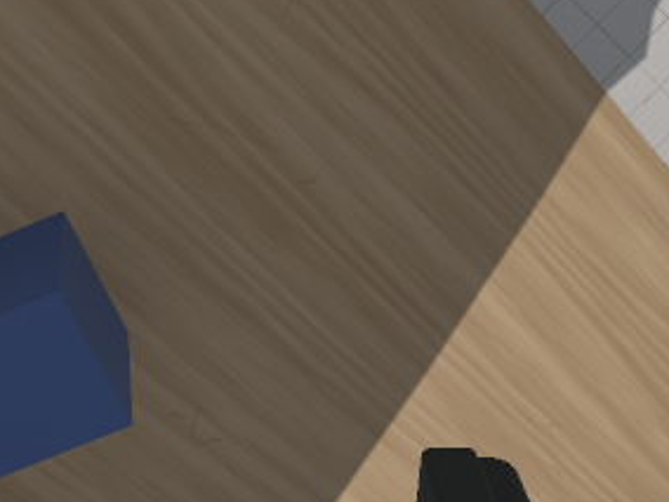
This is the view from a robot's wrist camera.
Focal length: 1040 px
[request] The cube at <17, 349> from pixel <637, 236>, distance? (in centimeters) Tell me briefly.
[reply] Looks like 14.4 cm.
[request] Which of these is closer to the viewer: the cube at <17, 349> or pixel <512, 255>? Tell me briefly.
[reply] The cube at <17, 349> is nearer.
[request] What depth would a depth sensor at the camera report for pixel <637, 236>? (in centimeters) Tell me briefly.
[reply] 25.3 cm.
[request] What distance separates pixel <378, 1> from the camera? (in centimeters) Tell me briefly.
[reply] The camera is 21.3 cm from pixel <378, 1>.
